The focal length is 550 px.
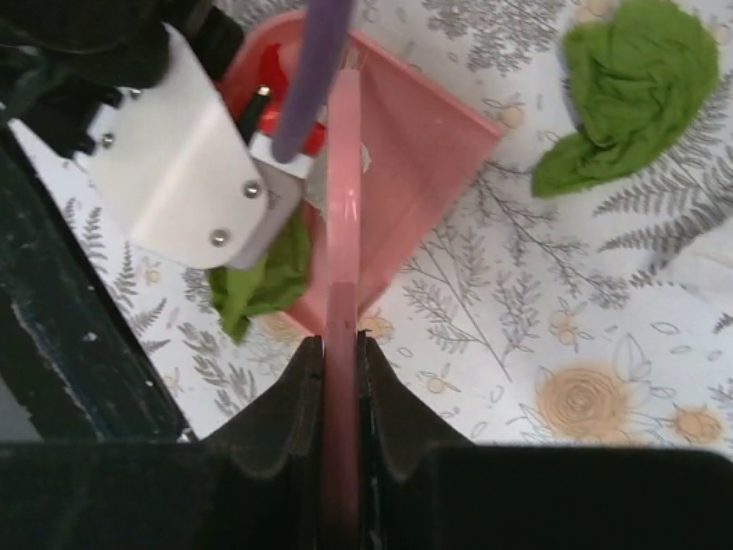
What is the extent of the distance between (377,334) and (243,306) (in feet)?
0.289

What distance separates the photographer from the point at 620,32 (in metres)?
0.236

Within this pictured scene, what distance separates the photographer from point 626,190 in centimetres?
26.2

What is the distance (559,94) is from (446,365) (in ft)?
0.493

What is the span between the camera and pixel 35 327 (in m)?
0.379

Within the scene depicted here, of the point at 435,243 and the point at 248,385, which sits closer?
the point at 435,243

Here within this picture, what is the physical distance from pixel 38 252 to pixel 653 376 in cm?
38.8

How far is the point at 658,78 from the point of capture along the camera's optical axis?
0.237 meters

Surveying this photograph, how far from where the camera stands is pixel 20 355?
0.388 metres

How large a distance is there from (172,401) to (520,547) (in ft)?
1.218

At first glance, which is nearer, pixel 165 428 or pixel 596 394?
pixel 596 394

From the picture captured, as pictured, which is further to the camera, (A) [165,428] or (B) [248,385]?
(A) [165,428]

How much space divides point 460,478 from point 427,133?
10.03 inches

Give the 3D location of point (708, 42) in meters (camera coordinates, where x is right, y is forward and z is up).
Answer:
(0.143, 0.232, 0.098)

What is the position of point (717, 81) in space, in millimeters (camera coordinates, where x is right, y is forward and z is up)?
(149, 235, 83)

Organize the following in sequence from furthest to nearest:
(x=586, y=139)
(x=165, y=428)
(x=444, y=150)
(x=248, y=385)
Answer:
1. (x=165, y=428)
2. (x=248, y=385)
3. (x=444, y=150)
4. (x=586, y=139)

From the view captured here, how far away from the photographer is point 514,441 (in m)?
0.307

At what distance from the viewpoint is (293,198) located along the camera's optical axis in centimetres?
18.3

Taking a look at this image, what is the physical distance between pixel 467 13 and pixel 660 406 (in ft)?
0.719

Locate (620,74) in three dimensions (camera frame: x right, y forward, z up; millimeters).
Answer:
(111, 241, 88)

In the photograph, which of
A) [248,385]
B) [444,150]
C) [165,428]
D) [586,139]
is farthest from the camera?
[165,428]

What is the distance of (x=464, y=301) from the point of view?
0.295 m

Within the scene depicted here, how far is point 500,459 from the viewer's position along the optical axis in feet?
0.111
